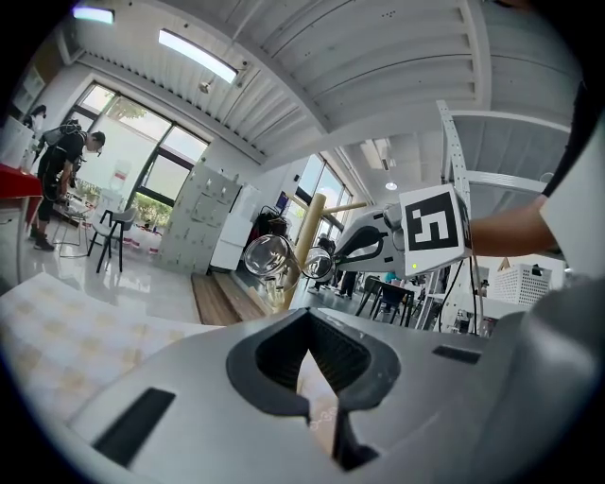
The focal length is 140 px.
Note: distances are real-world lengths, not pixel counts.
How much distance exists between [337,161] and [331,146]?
3.56m

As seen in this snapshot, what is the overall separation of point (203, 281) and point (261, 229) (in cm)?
155.9

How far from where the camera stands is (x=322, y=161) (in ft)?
16.60

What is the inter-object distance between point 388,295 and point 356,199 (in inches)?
225.14

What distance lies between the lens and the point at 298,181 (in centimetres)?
409.0

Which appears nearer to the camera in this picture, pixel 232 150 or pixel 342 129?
pixel 342 129

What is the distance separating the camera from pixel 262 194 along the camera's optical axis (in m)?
3.33

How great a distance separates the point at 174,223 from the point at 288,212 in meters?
3.01

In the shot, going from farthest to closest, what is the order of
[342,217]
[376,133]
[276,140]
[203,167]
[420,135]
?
1. [342,217]
2. [420,135]
3. [276,140]
4. [203,167]
5. [376,133]

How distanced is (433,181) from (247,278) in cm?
737.1

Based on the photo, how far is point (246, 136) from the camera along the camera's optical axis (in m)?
2.57

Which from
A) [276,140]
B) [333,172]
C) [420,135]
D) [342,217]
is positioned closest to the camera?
[276,140]

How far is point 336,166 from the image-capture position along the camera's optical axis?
5.39m

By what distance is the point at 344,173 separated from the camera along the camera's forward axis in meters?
5.46

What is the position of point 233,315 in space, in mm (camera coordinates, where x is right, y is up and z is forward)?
(-802, -870, 1394)

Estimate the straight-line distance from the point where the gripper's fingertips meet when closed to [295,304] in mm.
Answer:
2225

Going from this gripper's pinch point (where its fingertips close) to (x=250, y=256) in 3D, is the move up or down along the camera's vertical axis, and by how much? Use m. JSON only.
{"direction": "up", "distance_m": 0.033}

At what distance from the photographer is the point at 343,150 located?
457.5 centimetres

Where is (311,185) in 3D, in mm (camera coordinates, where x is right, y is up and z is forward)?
(220, 1842, 4804)

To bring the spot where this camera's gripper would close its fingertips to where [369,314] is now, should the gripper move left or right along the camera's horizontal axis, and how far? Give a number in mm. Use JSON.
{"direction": "right", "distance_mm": 1338}

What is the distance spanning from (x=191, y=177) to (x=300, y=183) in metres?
3.17

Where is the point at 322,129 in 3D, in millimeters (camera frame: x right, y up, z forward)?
(249, 1533, 1720)

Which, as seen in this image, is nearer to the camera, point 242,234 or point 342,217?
point 242,234

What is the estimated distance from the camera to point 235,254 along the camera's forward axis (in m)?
2.61

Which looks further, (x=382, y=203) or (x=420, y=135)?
(x=382, y=203)

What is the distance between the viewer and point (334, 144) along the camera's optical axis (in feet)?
6.21

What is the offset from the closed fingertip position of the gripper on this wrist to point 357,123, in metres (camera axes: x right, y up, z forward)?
(0.652, 1.500, 1.331)
